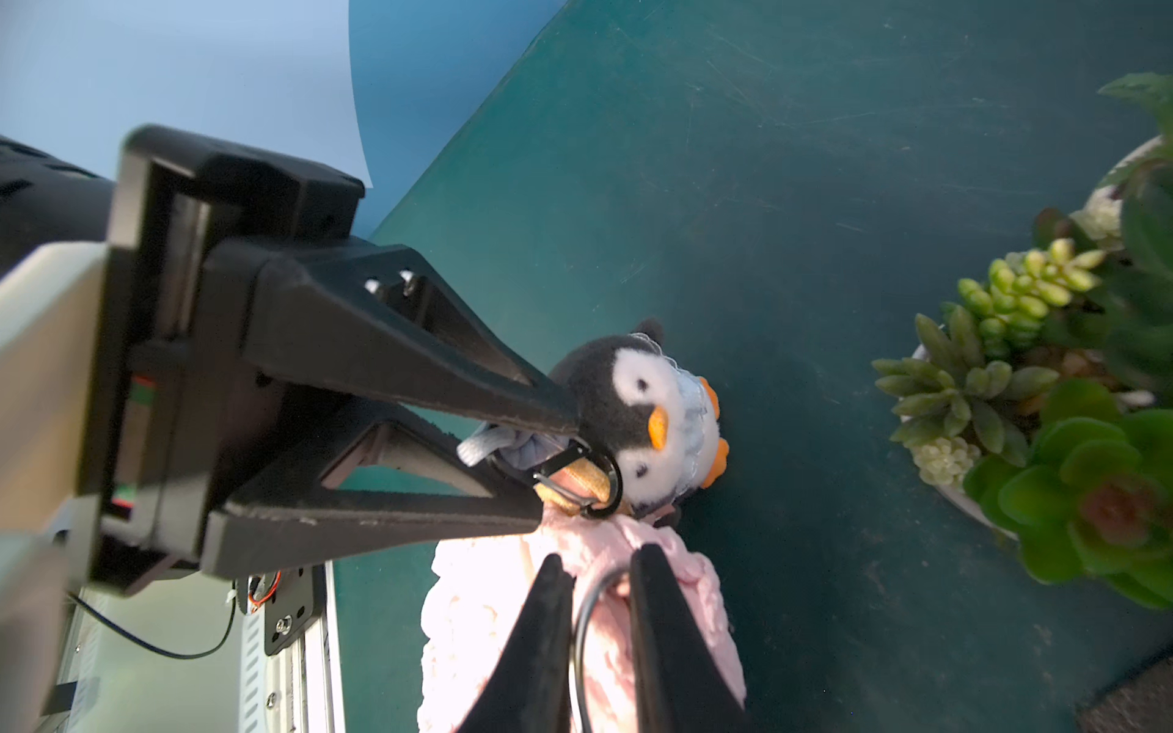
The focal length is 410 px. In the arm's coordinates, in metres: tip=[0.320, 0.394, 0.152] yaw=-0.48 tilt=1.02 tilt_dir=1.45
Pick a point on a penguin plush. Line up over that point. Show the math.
Penguin plush: at (649, 408)
Going straight down, the gripper lands at: (588, 583)
Error right in the picture ≈ 0.001 m
Error up in the picture ≈ 0.052 m
Picture right, in the arm's axes = (cos(yaw), sin(yaw)) = (cos(-0.48), sin(-0.48)) = (0.887, -0.462)
Picture up, in the arm's axes = (-sin(yaw), cos(yaw)) = (0.462, 0.887)
Move = error right * picture right + error up * picture up = 0.001 * (0.887, -0.462) + 0.052 * (0.462, 0.887) = (0.025, 0.046) m
Target = tip + move = (0.320, 0.394) + (0.025, 0.046) = (0.345, 0.440) m
Length of the move = sqrt(0.025^2 + 0.046^2) = 0.052 m
Lined up to begin with (within 0.02 m)? 0.052 >= 0.02, so no
